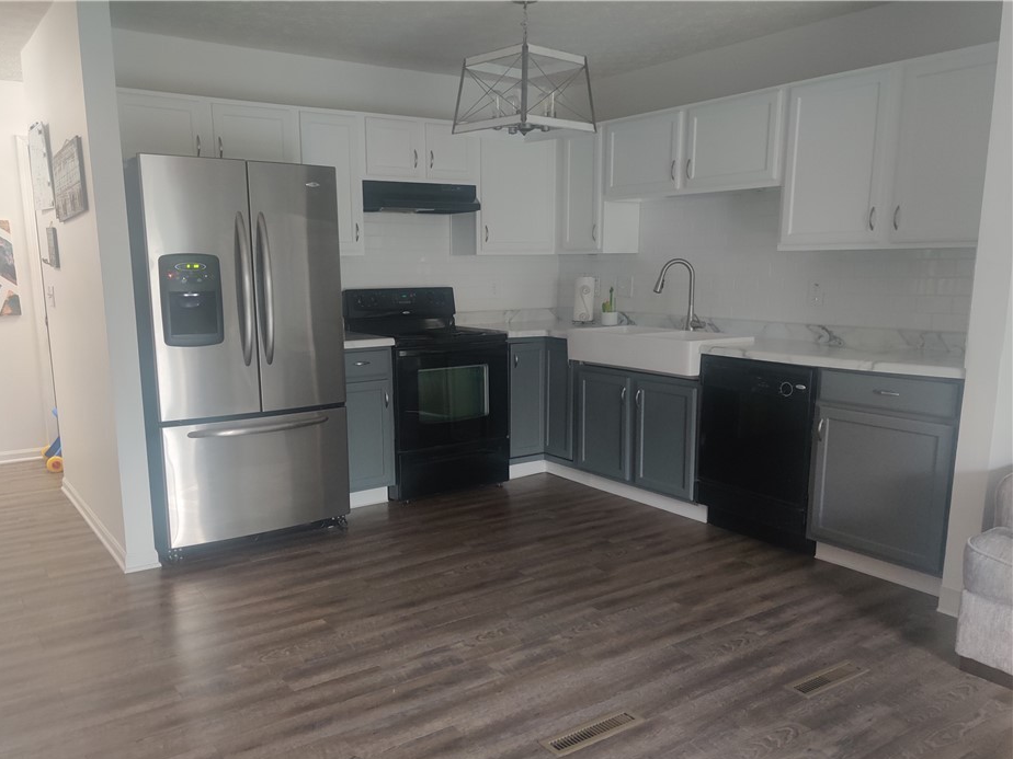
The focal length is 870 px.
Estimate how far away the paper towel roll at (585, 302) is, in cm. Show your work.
Endpoints: (585, 276), (583, 323)
Actual span ≈ 31.2 cm
Span in pixels = sqrt((585 - 583)^2 + (323 - 276)^2) = 47 px
Depth = focal length * actual span / span in pixels = 870 * 31.2 / 47 = 577.5 cm
